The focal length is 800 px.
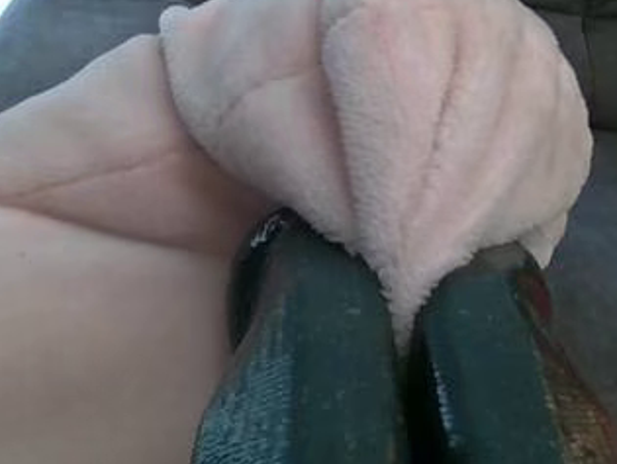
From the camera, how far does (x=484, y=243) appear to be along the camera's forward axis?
8.1cm

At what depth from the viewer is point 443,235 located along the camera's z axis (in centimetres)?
7.6

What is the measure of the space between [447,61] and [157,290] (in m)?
0.053

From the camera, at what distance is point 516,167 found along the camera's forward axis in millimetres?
86

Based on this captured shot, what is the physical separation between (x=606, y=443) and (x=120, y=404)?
66 mm

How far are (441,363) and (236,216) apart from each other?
51 millimetres

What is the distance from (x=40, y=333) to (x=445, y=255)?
0.060 m

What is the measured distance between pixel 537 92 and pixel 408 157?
2.6 centimetres

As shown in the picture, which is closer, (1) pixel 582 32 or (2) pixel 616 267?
(2) pixel 616 267

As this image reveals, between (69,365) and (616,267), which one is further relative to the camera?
(616,267)

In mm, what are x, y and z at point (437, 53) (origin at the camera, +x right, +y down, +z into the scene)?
(14, -19, 84)

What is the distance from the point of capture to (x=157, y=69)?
0.383 ft

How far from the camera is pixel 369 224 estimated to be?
7.5 cm

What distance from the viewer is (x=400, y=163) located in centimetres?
7.7

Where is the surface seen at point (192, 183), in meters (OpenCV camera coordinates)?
(-0.016, -0.007, 0.110)

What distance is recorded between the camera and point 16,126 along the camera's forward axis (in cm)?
12.2

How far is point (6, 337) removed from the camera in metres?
0.106

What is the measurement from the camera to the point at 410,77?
0.081m

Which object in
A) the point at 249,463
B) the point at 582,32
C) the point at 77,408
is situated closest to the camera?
the point at 249,463

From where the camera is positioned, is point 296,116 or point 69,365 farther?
point 69,365

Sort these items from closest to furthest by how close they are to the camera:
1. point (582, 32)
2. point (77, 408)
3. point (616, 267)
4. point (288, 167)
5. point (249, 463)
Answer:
point (249, 463), point (288, 167), point (77, 408), point (616, 267), point (582, 32)

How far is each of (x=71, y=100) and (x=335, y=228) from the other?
62 millimetres

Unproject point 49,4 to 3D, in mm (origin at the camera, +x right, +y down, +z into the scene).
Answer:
(-212, -188, 647)
